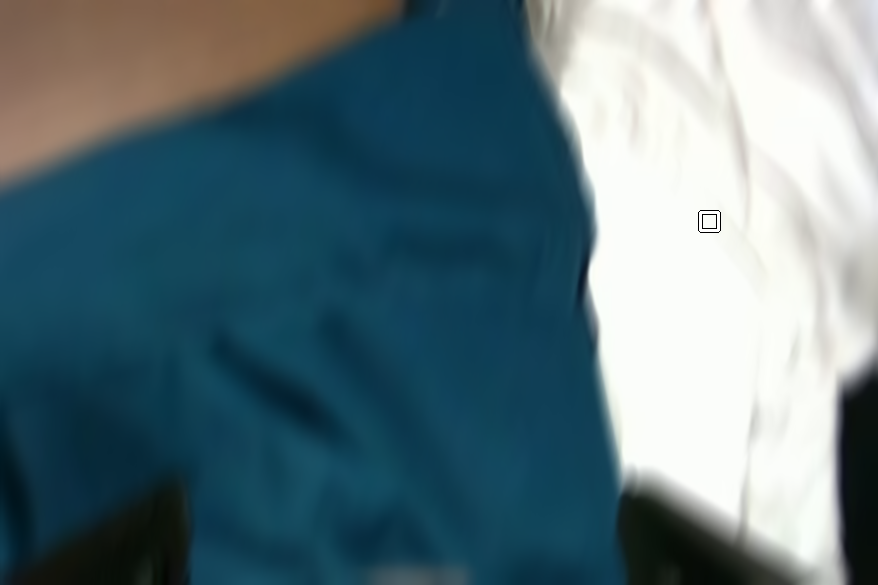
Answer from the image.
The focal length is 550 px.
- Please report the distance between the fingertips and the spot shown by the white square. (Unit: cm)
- 22.9 centimetres.
